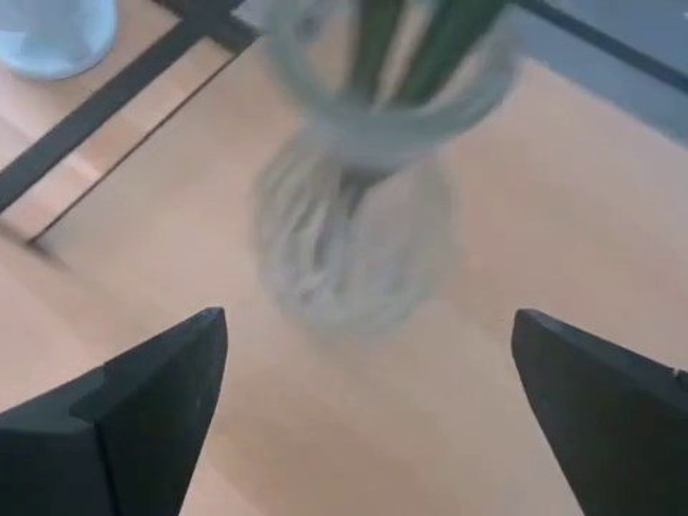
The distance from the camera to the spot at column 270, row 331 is 15 cm.
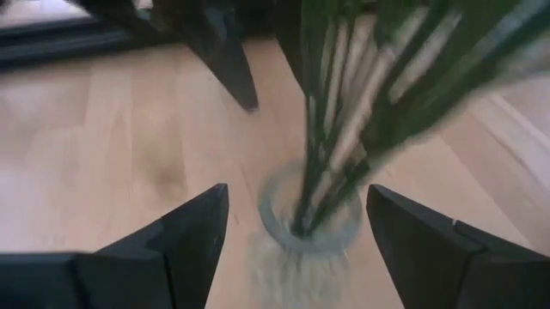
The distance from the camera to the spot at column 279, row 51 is 30 cm.
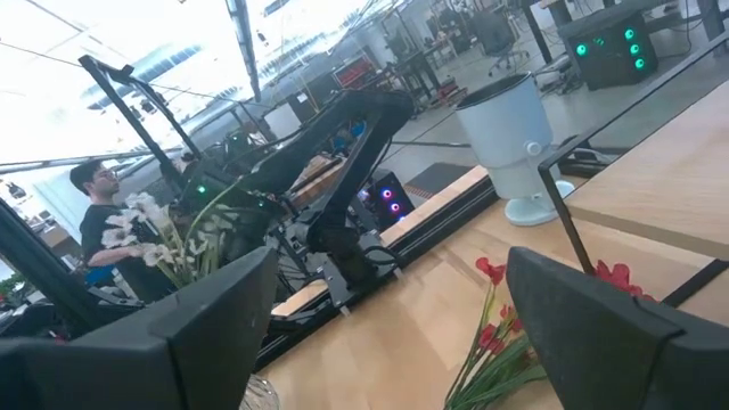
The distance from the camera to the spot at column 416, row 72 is 456 cm.
